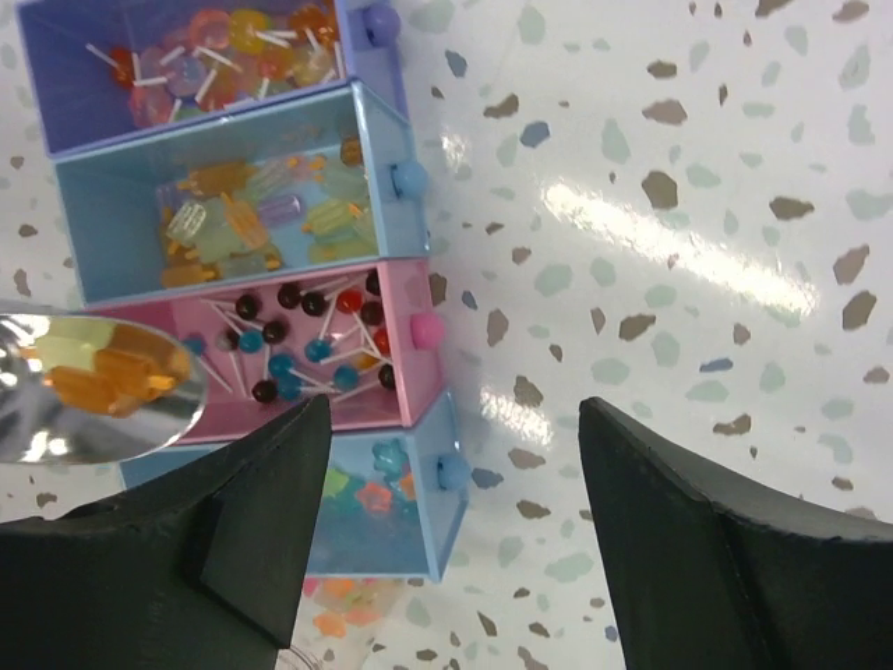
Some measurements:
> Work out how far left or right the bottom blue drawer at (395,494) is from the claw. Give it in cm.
Roughly 3.5 centimetres to the left for the bottom blue drawer at (395,494).
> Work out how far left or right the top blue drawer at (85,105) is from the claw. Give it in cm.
Roughly 19.6 centimetres to the left for the top blue drawer at (85,105).
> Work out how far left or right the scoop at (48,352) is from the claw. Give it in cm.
Roughly 14.5 centimetres to the left for the scoop at (48,352).
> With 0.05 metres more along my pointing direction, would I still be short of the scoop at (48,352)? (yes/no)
No
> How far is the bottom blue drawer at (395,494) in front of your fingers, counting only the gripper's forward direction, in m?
About 0.056 metres along the axis.
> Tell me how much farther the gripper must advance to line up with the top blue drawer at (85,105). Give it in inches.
Approx. 7.8 inches.
